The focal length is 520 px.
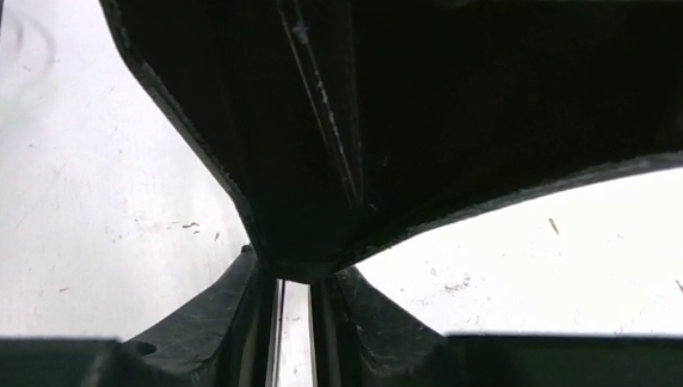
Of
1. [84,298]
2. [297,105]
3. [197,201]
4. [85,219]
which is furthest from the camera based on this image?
[197,201]

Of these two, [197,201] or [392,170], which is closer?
[392,170]

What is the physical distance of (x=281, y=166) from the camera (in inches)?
3.36

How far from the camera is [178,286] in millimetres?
265

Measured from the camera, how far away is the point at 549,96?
0.06 meters

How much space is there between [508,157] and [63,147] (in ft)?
0.96

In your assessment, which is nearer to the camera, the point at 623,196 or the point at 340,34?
the point at 340,34

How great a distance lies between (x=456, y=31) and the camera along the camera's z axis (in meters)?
0.06

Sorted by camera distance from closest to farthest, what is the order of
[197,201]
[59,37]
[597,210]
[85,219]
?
1. [85,219]
2. [197,201]
3. [59,37]
4. [597,210]

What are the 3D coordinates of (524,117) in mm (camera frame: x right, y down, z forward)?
(22, -9, 65)

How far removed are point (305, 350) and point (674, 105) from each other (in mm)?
235

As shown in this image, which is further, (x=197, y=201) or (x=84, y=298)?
(x=197, y=201)

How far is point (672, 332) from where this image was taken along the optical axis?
33.5cm

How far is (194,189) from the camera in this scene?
30.0 centimetres

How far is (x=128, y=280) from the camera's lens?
0.26 meters

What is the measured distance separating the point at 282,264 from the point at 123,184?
21.6 centimetres

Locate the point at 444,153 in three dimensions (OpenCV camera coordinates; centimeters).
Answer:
(1.4, -0.6, 7.4)

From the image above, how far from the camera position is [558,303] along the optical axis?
32.4 centimetres

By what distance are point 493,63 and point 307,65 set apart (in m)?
0.02

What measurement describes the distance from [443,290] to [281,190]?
23.5 centimetres

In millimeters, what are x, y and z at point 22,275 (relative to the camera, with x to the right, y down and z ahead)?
(-159, 41, 245)

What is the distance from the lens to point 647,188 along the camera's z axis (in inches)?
16.11

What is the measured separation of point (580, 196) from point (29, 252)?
0.36m
